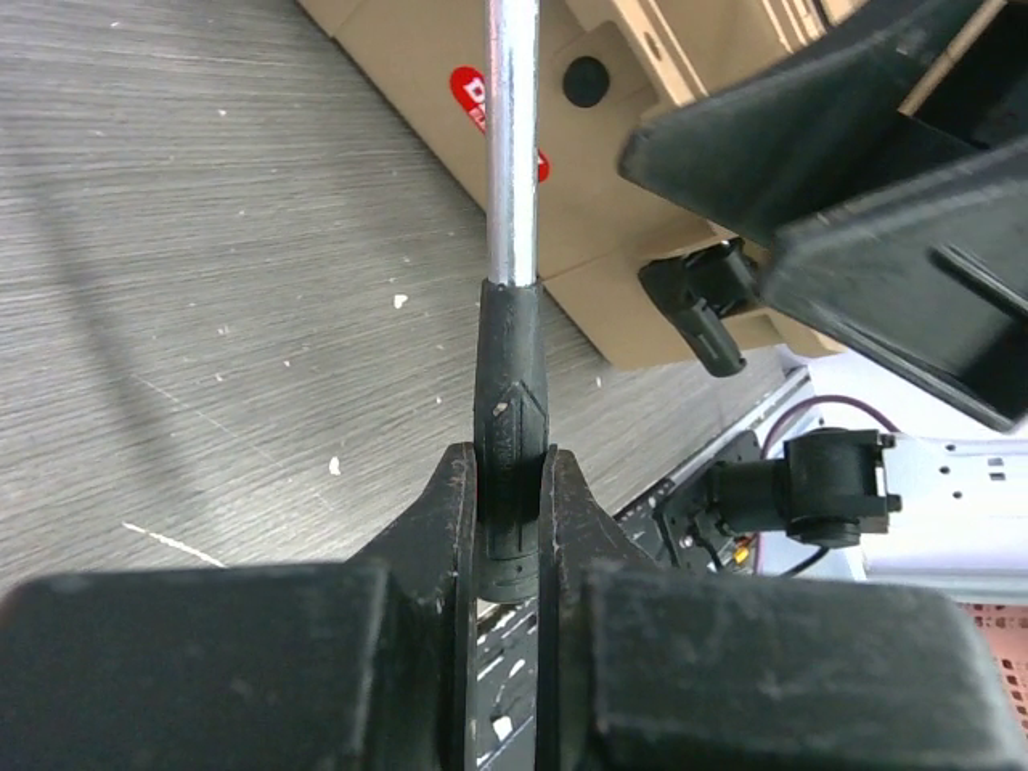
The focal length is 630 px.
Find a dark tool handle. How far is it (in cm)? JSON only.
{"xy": [511, 410], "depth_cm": 13.1}
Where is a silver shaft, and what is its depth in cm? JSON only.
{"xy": [511, 100], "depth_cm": 10.9}
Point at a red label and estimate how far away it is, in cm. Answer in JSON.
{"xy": [466, 81], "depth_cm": 34.4}
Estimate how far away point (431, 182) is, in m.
0.404
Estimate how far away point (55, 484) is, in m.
0.238
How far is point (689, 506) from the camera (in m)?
0.531
